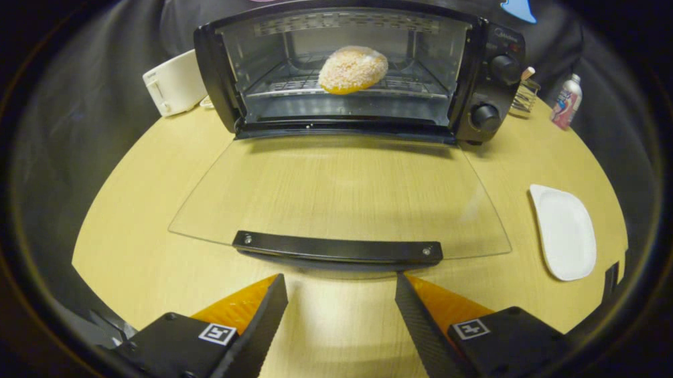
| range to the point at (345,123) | 0.237 m |
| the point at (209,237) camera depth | 0.185 m |
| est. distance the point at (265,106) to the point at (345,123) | 0.114 m |
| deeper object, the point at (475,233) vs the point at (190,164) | the point at (190,164) |
